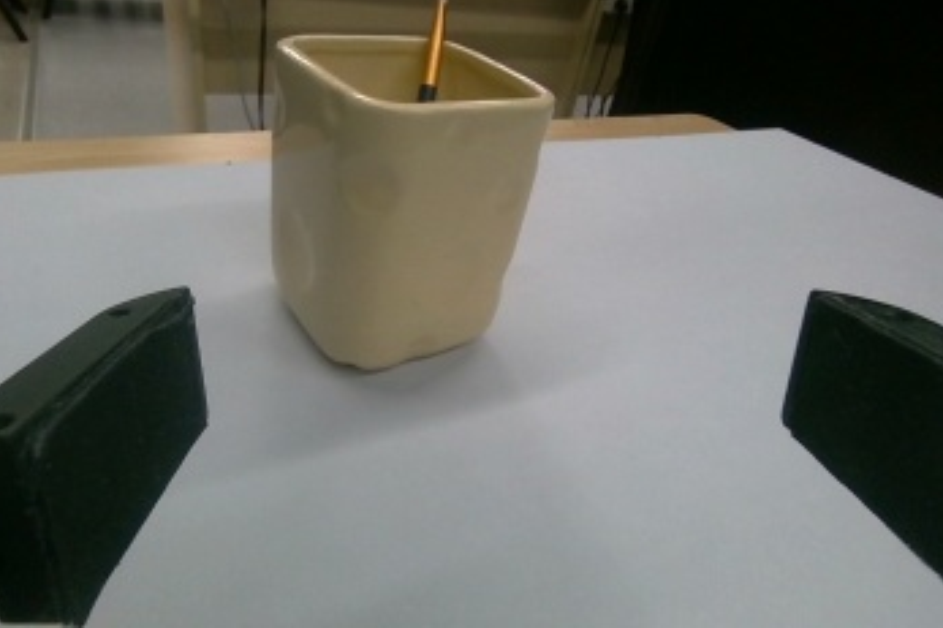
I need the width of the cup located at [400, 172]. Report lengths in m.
0.099 m

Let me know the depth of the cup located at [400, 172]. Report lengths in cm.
18.4 cm

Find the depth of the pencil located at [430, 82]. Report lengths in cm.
24.7 cm

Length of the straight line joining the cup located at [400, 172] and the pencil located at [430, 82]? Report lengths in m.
0.082 m

